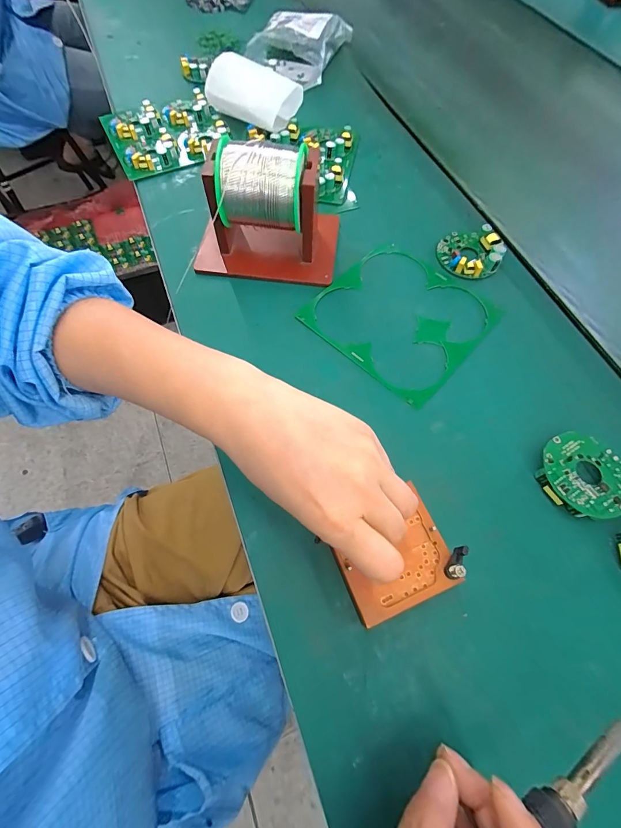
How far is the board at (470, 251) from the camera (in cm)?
37.3
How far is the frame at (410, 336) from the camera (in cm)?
34.4
